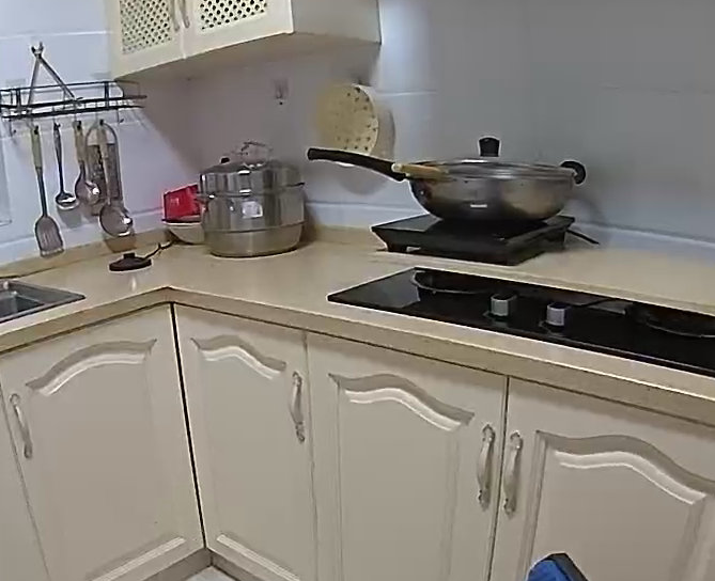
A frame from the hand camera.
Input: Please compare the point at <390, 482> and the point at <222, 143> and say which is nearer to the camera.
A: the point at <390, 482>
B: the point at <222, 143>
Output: A
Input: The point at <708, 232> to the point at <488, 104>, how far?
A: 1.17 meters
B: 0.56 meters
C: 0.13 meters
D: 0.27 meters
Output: B
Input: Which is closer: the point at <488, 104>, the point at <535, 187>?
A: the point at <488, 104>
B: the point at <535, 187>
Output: B
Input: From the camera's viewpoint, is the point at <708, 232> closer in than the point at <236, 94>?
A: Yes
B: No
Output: A
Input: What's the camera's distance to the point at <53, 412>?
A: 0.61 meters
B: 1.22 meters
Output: B
